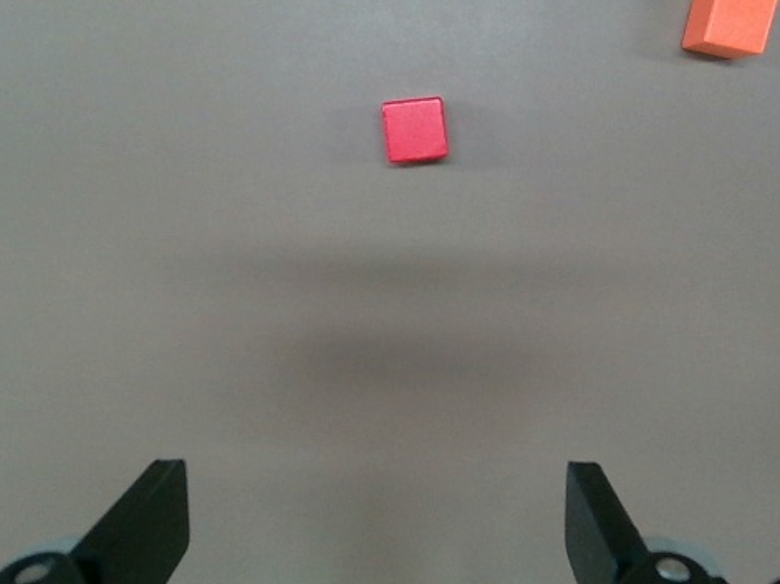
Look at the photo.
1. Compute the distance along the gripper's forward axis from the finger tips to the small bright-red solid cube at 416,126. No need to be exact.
38 centimeters
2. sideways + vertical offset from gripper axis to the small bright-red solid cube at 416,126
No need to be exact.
right by 1 centimeter; up by 12 centimeters
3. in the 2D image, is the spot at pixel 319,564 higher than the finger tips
no
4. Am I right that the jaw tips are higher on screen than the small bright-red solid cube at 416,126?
no
